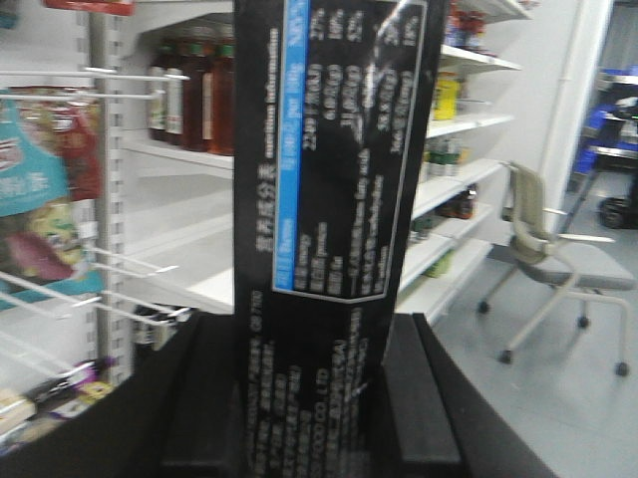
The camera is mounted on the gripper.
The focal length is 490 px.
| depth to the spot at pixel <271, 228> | 0.087 m |
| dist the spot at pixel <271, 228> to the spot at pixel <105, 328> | 1.181 m |
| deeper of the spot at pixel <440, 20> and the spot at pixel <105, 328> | the spot at pixel <105, 328> |
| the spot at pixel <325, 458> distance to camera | 0.095 m |
